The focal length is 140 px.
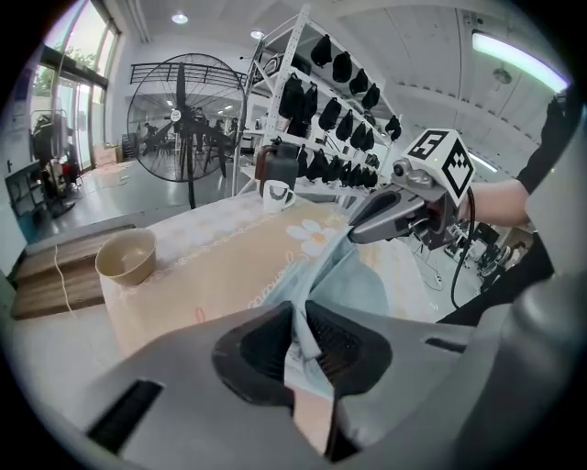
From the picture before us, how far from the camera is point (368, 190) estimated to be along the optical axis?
1.752 m

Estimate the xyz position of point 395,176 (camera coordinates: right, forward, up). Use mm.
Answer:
(156, 179, 86)

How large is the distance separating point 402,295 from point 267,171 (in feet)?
1.777

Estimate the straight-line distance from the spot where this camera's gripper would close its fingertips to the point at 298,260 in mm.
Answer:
189

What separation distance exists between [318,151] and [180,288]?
3.859 feet

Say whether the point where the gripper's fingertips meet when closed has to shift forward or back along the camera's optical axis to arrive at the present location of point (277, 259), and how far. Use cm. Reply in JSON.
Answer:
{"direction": "forward", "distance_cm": 17.8}

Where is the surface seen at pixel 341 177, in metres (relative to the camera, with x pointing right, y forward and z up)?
(0.491, 1.365, 0.576)

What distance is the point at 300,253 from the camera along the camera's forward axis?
0.320 m

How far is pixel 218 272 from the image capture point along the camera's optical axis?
22.5cm

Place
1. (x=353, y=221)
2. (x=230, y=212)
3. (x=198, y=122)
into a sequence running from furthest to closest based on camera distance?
(x=198, y=122) > (x=230, y=212) > (x=353, y=221)

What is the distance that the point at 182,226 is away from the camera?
0.960 feet

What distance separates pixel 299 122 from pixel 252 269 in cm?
98.3

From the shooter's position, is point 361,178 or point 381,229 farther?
point 361,178

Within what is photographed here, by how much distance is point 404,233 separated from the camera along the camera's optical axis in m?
0.154

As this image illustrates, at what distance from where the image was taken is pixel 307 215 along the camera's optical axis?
19.88 inches

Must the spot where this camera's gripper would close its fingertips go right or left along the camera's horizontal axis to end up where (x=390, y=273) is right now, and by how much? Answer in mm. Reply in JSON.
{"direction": "right", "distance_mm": 251}

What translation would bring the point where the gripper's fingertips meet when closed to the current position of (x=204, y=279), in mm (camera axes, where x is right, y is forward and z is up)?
(-161, 93, -27)

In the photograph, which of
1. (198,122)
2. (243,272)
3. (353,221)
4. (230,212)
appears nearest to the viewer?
(353,221)

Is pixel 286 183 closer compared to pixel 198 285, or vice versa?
pixel 198 285

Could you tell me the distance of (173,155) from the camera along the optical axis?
0.634 m

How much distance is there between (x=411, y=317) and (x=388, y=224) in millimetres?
240

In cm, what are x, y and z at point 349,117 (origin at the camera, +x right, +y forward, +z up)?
(46.2, 92.7, 96.3)

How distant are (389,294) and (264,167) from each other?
0.525 m

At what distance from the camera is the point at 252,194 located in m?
0.545

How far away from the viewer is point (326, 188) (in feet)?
4.423

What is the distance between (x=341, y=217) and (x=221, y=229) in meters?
0.457
